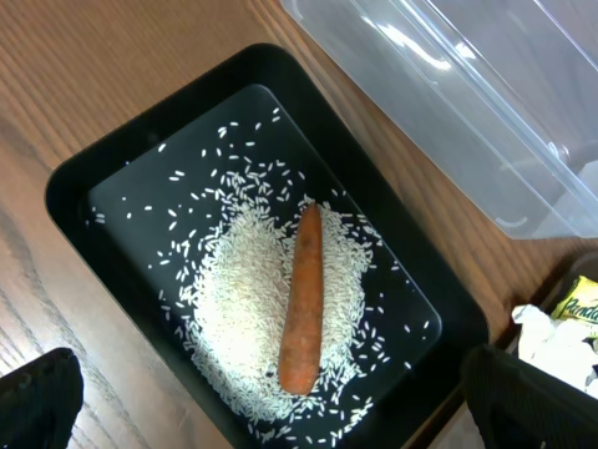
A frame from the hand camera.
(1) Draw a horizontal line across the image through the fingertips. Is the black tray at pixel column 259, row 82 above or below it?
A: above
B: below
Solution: A
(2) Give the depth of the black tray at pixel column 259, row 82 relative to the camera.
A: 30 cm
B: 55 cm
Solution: A
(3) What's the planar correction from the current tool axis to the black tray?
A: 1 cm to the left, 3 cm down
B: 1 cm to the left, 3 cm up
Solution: B
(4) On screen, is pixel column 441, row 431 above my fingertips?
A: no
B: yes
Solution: A
